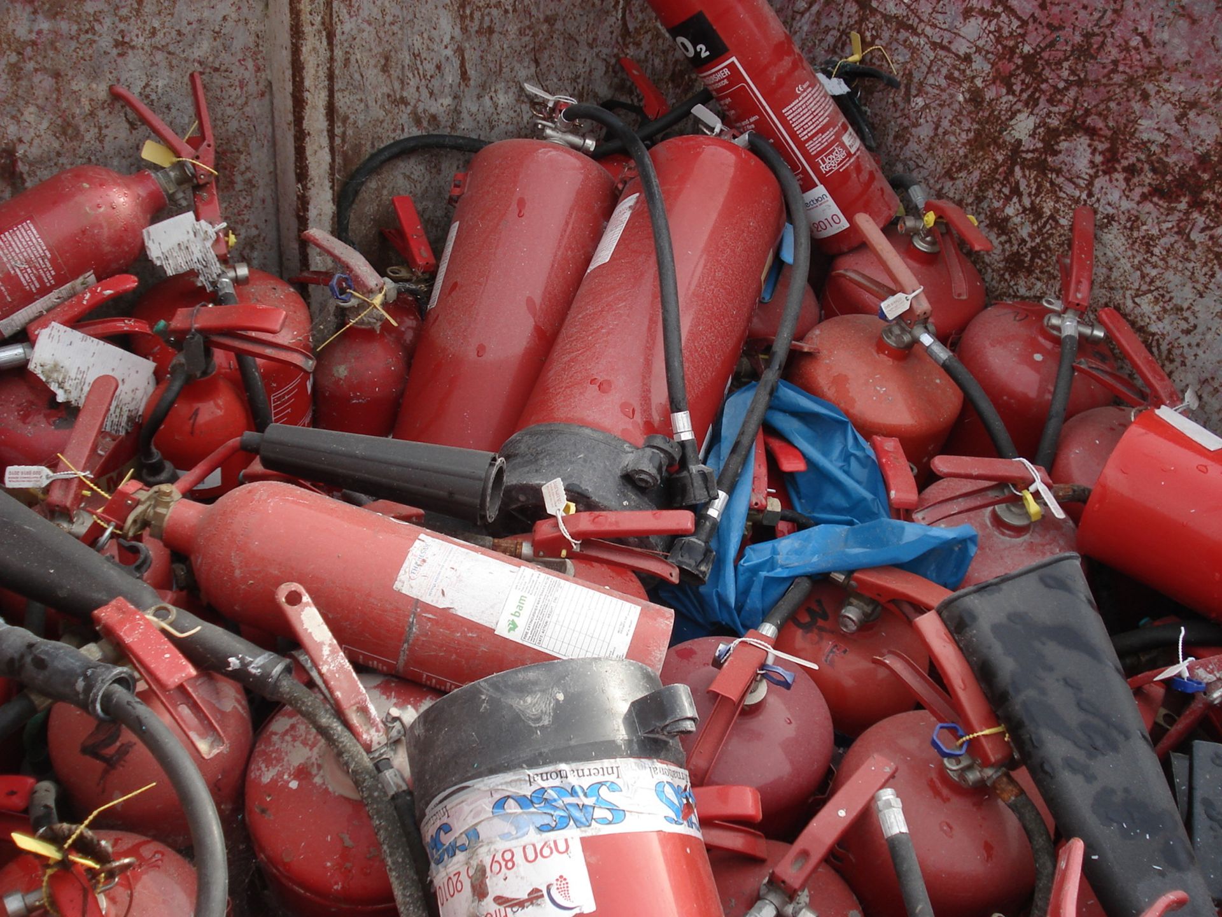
> What distance is the surface at (1151, 214) from the camera at in metres?
1.52 metres
> What distance is the black rubber hose at (779, 341) from the camera at in metres?
1.41 metres
> What distance is the red fire extinguisher at (396, 584) from the camera at in metres?
1.09 metres
> What distance is the surface at (278, 82) from the camera at in metres?
1.48 metres
> What distance is the surface at (1160, 488) from the camera at in metres?
1.24 metres
> What distance is the surface at (1005, 777) from the camera at in metres?
1.08 metres
> How far apart, point to point, are the red fire extinguisher at (396, 584) and the black rubber hose at (779, 341) in metres?
0.54 metres
> In three-dimensional space, how far apart are the surface at (1005, 777) and the surface at (1160, 488) in metres?
0.35 metres
